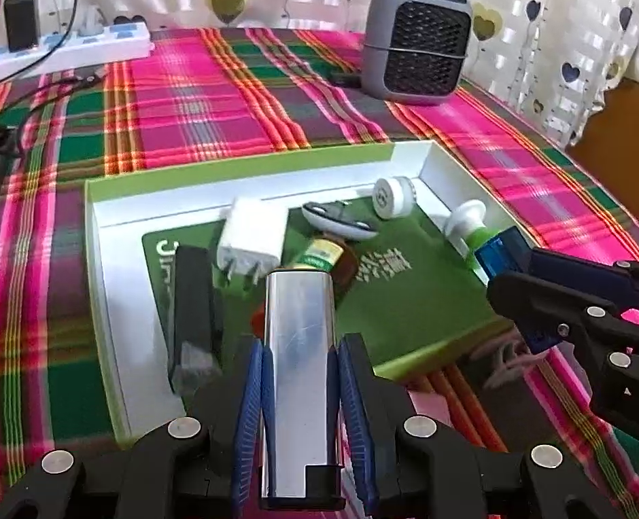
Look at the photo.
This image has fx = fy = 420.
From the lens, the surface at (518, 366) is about 19.2 cm away.
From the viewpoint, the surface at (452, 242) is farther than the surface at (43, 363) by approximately 10.5 cm.
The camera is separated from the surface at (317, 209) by 23.6 cm.
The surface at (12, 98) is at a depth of 30.9 cm.
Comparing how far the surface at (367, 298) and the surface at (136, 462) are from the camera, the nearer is the surface at (136, 462).
